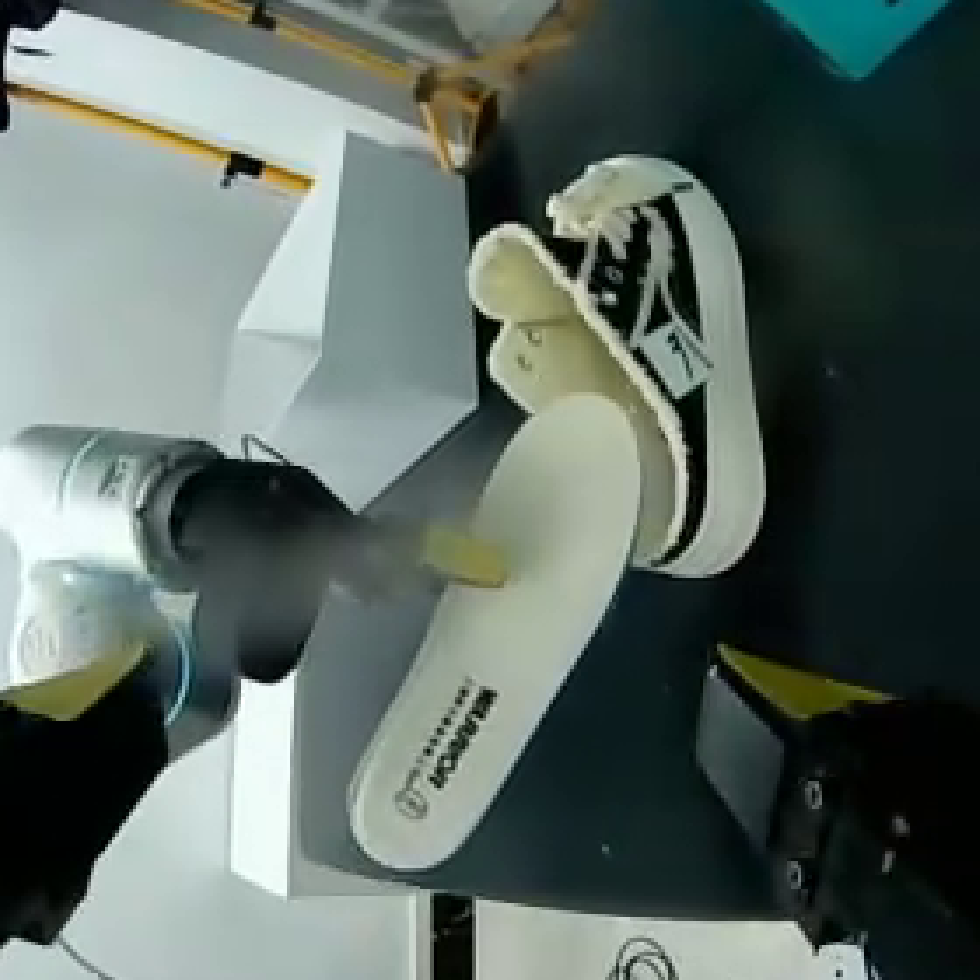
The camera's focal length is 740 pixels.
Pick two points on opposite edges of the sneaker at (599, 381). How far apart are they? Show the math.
Physical span: about 12.3 cm
Edges: (515, 402), (747, 346)
Span in pixels = sqrt((747 - 515)^2 + (402 - 346)^2) = 239 px
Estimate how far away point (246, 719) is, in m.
1.443
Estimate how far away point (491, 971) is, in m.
1.416
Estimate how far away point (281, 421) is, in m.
0.621
